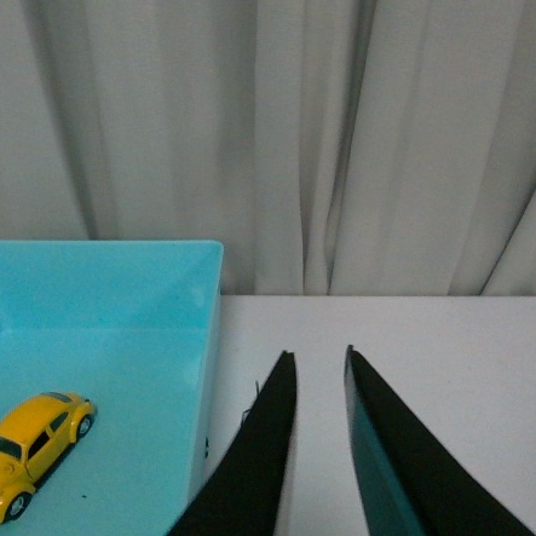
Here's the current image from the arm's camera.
### In which direction and by how much should the end effector translate sideways to align with the turquoise bin at column 124, row 317 in meters? Answer in JSON. Positive means right.
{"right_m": -0.154}

### Horizontal and vertical move so the jaws point at the yellow beetle toy at column 24, row 459 in meters? Answer in JSON. Positive means right and up.
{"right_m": -0.174, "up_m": -0.214}

